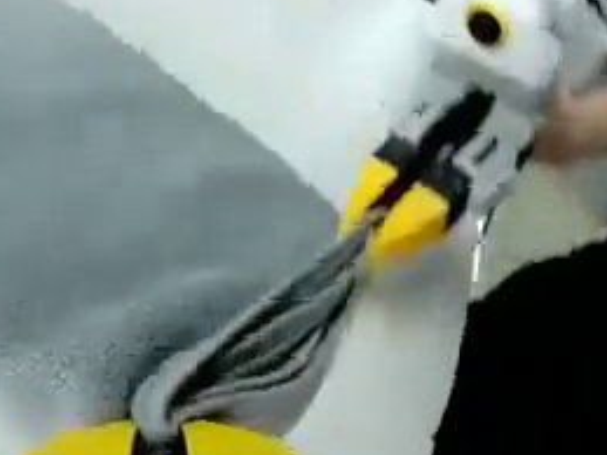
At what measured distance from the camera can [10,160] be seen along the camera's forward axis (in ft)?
0.53

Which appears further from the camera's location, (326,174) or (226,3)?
(226,3)

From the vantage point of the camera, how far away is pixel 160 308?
157 mm

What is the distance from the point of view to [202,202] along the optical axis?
8.17 inches

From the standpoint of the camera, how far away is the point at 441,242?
1.114ft

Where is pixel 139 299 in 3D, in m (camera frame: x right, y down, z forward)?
(-0.054, 0.024, 0.157)

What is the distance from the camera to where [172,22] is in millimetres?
352

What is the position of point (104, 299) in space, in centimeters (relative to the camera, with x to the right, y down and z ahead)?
(-6.3, 2.4, 15.0)

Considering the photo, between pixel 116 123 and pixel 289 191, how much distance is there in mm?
92

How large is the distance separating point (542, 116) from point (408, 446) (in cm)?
19.6

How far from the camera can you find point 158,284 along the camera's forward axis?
0.17 meters

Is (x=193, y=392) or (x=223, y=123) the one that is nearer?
(x=193, y=392)

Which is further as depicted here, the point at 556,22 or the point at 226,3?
the point at 226,3

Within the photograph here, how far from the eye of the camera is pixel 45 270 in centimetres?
14.3

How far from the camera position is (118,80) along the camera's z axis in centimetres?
23.3

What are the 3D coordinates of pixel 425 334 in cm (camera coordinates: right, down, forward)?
(6.7, 5.7, 25.9)

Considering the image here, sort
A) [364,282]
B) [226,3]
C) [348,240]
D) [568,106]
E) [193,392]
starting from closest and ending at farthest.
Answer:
[193,392] → [348,240] → [364,282] → [568,106] → [226,3]

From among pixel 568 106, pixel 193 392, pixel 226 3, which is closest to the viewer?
pixel 193 392

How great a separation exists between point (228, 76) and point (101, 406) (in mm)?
264

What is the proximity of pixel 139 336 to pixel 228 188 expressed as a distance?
96mm

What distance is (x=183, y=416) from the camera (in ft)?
0.37

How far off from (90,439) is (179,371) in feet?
0.11

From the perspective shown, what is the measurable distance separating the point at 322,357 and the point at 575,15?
0.749 feet
